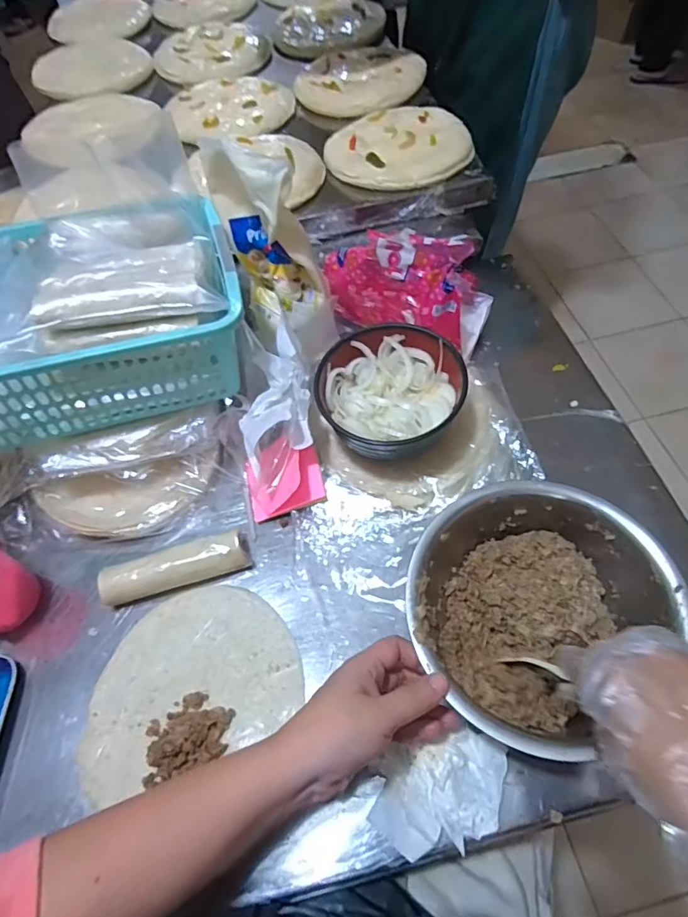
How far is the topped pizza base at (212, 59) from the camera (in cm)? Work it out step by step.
Edges: (154, 63), (270, 41)
True size ≈ 20.8 cm
Apparent size = √((270 − 154)² + (63 − 41)²) = 118 px
Focal length ≈ 500 px
Depth = focal length × true size / apparent size = 500 × 20.8 / 118 = 88.1 cm
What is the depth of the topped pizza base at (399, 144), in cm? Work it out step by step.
Edges: (324, 162), (471, 135)
True size ≈ 20.1 cm
Apparent size = √((471 − 324)² + (162 − 135)²) = 149 px
Depth = focal length × true size / apparent size = 500 × 20.1 / 149 = 67.4 cm
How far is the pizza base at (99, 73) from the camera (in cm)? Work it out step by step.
Edges: (31, 76), (153, 60)
True size ≈ 22.0 cm
Apparent size = √((153 − 31)² + (76 − 60)²) = 123 px
Depth = focal length × true size / apparent size = 500 × 22.0 / 123 = 89.4 cm
